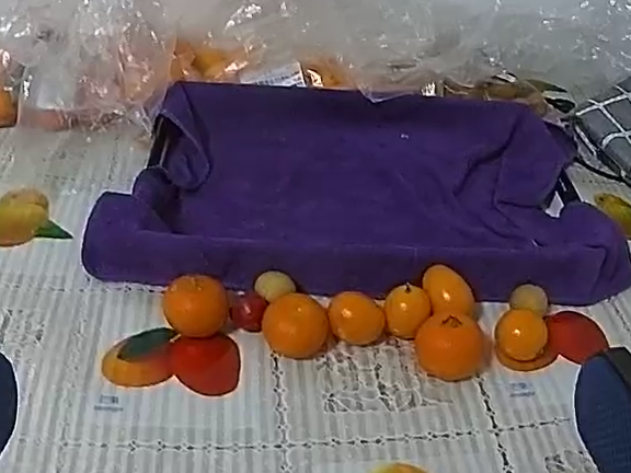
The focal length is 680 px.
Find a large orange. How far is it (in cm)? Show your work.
Position in the image: (293, 326)
Endpoints: (263, 316), (327, 334)
Size in pixels = sqrt((327 - 263)^2 + (334 - 316)^2) = 66 px
Physical size: about 3.9 cm
Distance = focal length * physical size / size in pixels = 680 * 3.9 / 66 = 40.2 cm
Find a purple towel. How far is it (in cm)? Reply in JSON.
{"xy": [322, 187], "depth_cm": 53.0}
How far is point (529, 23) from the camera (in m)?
0.588
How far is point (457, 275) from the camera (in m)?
0.420
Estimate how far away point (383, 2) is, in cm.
63.3
